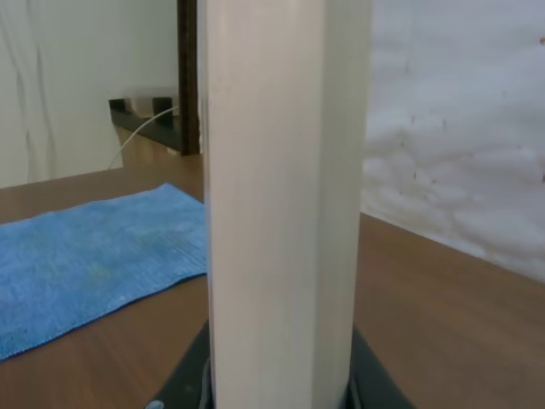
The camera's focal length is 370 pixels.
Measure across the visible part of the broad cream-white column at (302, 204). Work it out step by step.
Physical size ≈ 2.4 cm
Edge pixels: (207, 204), (358, 204)
Size in the image = 358 − 207 = 151 px
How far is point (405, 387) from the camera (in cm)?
27.9
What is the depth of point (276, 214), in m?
0.05
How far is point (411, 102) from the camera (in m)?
0.49
